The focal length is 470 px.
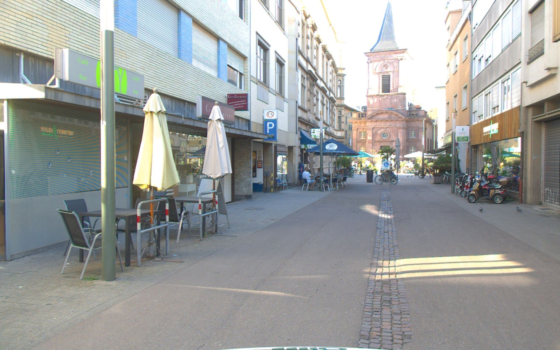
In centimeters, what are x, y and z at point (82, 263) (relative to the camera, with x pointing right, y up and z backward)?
(-315, -136, -736)

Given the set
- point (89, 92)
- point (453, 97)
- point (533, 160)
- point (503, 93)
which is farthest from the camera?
point (453, 97)

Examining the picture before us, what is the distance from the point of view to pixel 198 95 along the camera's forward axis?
1495cm

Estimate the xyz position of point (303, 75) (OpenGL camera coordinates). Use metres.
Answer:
(1.41, 6.85, -34.86)

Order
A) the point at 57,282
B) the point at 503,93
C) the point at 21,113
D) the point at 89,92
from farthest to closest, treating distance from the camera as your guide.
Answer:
the point at 503,93 → the point at 89,92 → the point at 21,113 → the point at 57,282

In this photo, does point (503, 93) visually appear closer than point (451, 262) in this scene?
No

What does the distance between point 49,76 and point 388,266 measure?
6.70 metres

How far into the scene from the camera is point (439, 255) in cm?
838

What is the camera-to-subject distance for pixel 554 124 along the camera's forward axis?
17140 millimetres

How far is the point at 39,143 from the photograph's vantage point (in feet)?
26.7

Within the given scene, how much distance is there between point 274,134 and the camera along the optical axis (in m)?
23.3

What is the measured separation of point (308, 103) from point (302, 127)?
296 cm

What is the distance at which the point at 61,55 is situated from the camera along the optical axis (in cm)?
773

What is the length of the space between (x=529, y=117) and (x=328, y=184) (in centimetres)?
1411

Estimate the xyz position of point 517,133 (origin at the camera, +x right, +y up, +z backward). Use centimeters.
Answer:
(968, 154, -1958)

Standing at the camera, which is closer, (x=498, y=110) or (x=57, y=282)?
(x=57, y=282)

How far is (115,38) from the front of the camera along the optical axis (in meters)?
6.32

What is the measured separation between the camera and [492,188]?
1969 centimetres

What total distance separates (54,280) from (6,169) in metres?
2.14

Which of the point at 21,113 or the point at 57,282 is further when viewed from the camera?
the point at 21,113

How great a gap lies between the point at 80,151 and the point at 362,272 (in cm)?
593

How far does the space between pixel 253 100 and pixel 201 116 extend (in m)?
8.44

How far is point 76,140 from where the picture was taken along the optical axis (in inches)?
360
